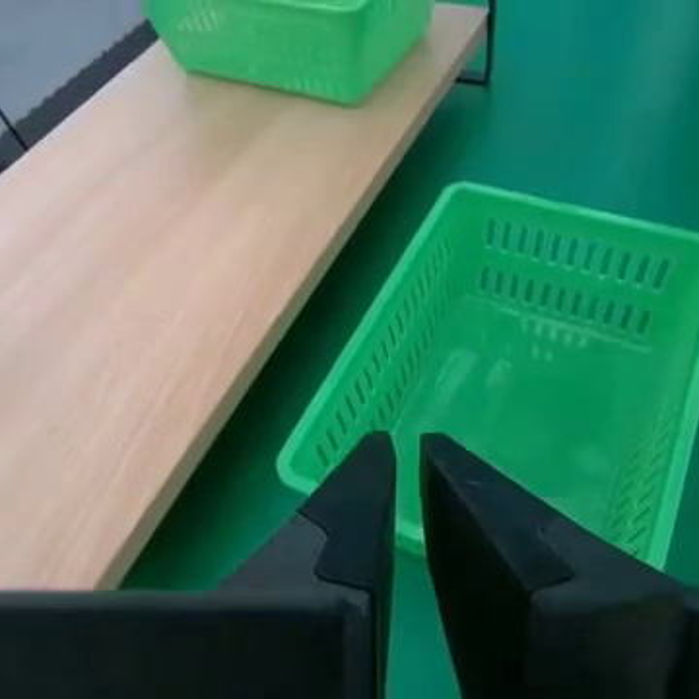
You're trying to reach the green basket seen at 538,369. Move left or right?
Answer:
Right
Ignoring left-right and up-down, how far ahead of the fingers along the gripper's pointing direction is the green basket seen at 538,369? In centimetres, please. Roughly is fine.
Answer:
16cm
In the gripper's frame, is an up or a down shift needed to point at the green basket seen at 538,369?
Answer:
Down
